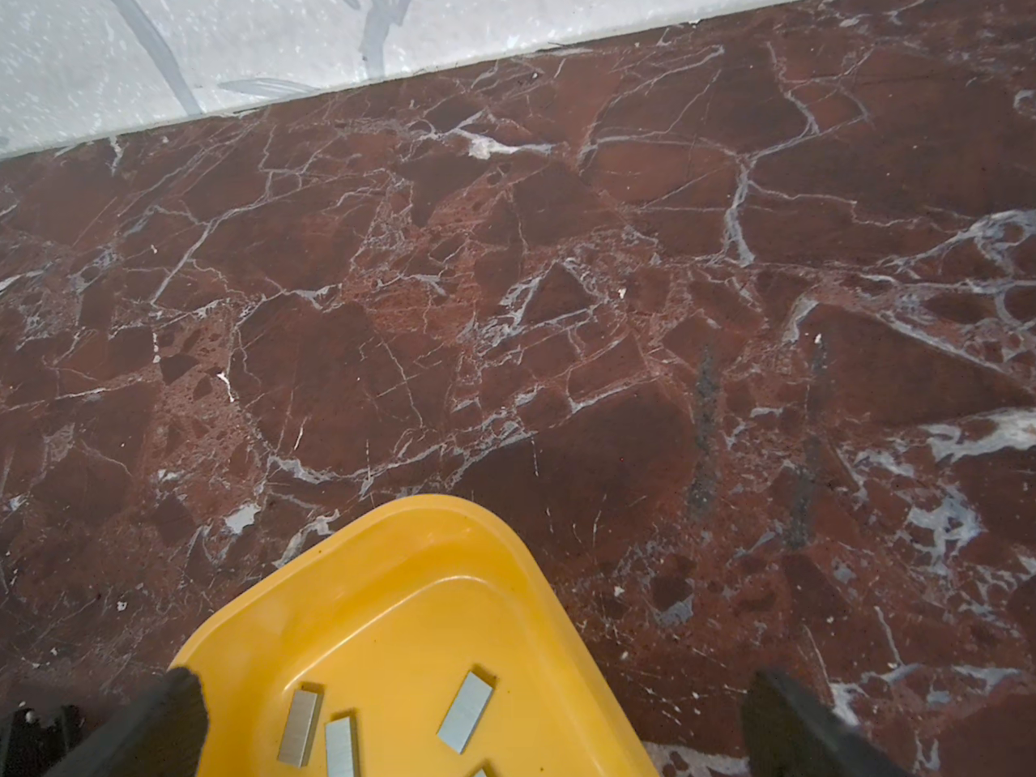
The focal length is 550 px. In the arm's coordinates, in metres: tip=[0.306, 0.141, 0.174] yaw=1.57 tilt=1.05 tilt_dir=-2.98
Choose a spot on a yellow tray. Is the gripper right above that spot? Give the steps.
Yellow tray: pixel (419, 595)
Where the gripper would land: (565, 723)
Error right in the image: about -0.064 m
Error up in the image: about 0.051 m
Image right, in the arm's axes = (cos(yaw), sin(yaw)) = (cos(1.57), sin(1.57)) = (0.001, 1.000)
Image up, in the arm's axes = (-sin(yaw), cos(yaw)) = (-1.000, 0.001)
Move = error right * image right + error up * image up = -0.064 * (0.001, 1.000) + 0.051 * (-1.000, 0.001) = (-0.051, -0.064) m
Goal = tip + move = (0.306, 0.141) + (-0.051, -0.064) = (0.255, 0.077) m
Length of the move = sqrt((-0.051)^2 + (-0.064)^2) = 0.082 m
Lined up (within 0.02 m)? 0.082 >= 0.02, so no
